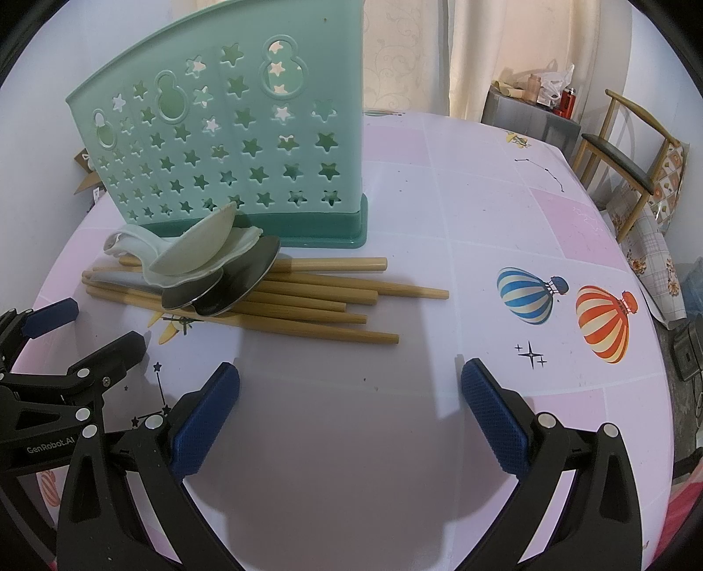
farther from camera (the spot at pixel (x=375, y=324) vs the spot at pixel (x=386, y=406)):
spot at pixel (x=375, y=324)
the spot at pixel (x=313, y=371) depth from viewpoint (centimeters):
11.8
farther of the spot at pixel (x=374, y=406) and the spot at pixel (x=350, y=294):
spot at pixel (x=350, y=294)
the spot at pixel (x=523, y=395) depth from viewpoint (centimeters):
10.5
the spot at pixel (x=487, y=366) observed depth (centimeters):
11.7
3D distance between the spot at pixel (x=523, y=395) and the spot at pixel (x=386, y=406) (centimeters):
7.0
